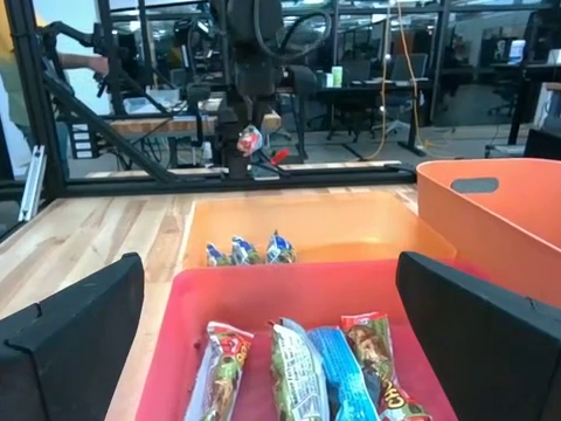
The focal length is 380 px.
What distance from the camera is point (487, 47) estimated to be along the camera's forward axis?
403.2 centimetres

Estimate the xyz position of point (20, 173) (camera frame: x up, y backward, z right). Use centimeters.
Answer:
(8.0, -77.2, -56.1)

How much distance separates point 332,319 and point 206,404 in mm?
144

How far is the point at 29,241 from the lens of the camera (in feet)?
1.735

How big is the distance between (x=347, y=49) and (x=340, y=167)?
3.382 metres

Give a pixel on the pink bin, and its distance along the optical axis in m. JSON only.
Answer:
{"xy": [260, 287], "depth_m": 0.329}

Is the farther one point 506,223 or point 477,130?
point 477,130

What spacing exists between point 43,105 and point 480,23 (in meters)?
4.428

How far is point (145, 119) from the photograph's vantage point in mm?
1730

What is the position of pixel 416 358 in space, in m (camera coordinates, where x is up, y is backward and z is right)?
(-0.122, -0.322, 0.111)

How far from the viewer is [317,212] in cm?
52.6

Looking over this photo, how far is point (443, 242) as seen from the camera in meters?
0.377

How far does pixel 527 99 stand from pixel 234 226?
447.0 centimetres

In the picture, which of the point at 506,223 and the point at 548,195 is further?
the point at 548,195

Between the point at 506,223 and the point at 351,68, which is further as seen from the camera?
the point at 351,68

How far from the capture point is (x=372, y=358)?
0.912 feet

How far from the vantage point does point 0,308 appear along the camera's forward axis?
1.241 feet

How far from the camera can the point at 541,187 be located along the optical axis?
1.557ft
